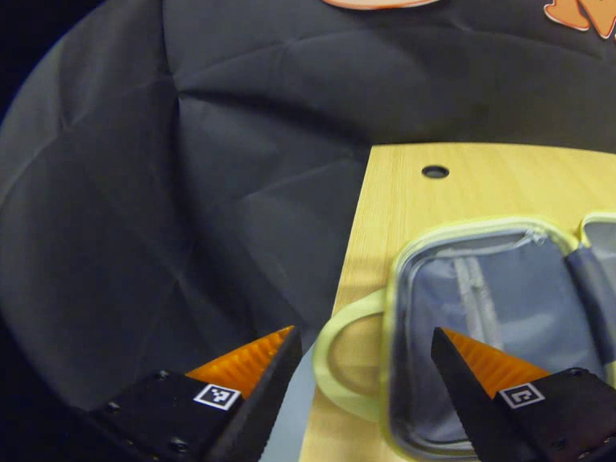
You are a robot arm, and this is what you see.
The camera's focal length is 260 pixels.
**Quick one: depth of the surface at (x=394, y=108)? No need to be exact. Say it as you would aloud.**
four hundred seventy-four millimetres

**how far between the surface at (x=469, y=181) and the surface at (x=281, y=162)
No need to be exact. Say it as you would aloud.**
four hundred eleven millimetres

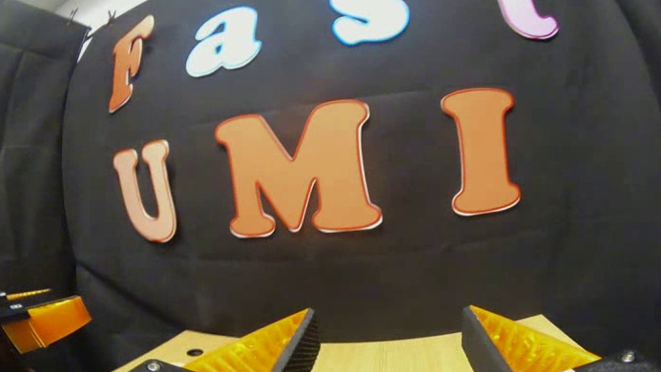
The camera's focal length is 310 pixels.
**Quick one: depth of the surface at (x=316, y=4)? No need to be exact. Say it as you would aloud.**
six hundred nine millimetres

**how far between the surface at (x=177, y=245) and the surface at (x=503, y=303)
No need to be exact. Say it as you would aloud.**
eight hundred sixty-two millimetres

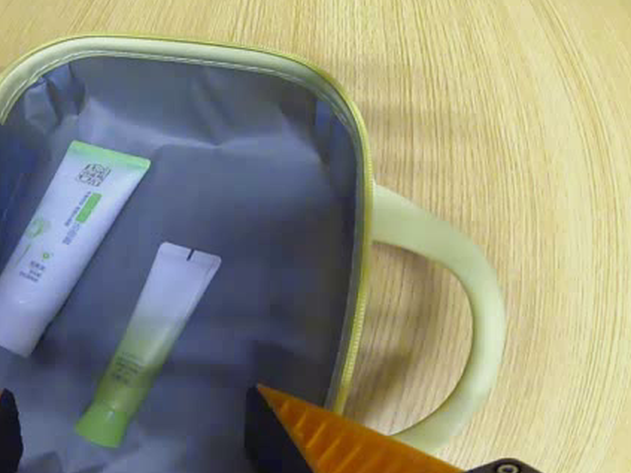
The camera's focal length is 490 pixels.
**Quick one: depth of the surface at (x=146, y=111)? No need to be exact. Say it as you would aloud.**
two hundred sixty-six millimetres

**how far between the surface at (x=528, y=193) and the surface at (x=400, y=224)
No need to be exact. Say it as you would aloud.**
one hundred seventeen millimetres

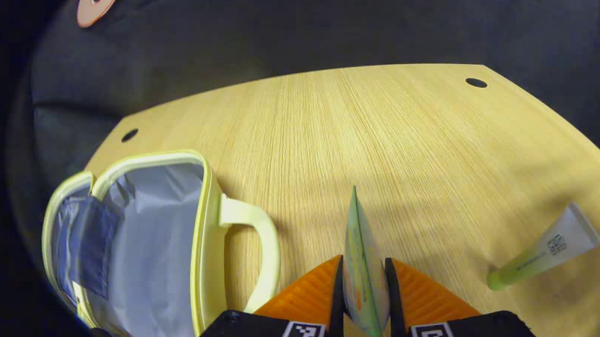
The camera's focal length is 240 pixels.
**Quick one: depth of the surface at (x=474, y=243)? No need to be exact. Say it as you would aloud.**
one hundred eighty-four millimetres

**how far between the surface at (x=541, y=269) and the surface at (x=474, y=243)
No need to be exact. Say it as you would aloud.**
one hundred four millimetres

